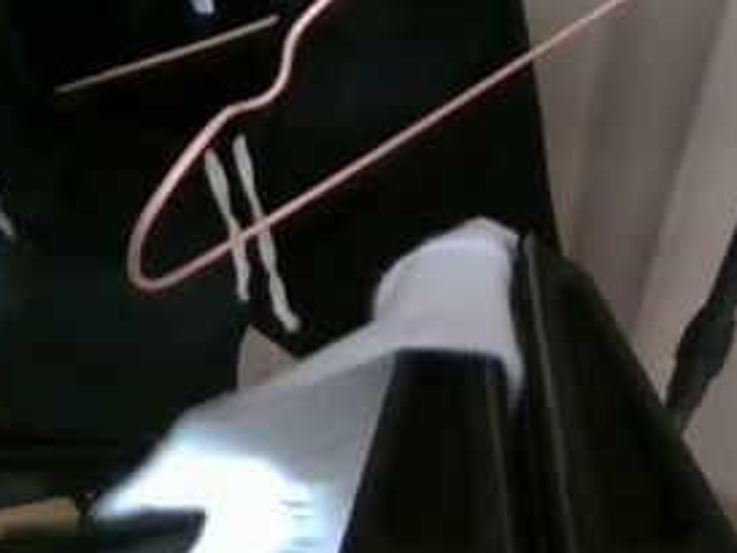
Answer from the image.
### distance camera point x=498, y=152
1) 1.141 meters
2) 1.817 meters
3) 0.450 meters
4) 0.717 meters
4

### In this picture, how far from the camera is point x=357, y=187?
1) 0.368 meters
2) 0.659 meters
2

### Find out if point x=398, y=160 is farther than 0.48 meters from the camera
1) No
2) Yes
2

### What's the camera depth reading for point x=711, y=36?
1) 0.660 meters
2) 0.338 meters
1

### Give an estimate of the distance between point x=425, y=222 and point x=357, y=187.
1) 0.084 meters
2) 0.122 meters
1

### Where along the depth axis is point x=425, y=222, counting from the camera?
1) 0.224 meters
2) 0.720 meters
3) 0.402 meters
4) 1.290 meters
2

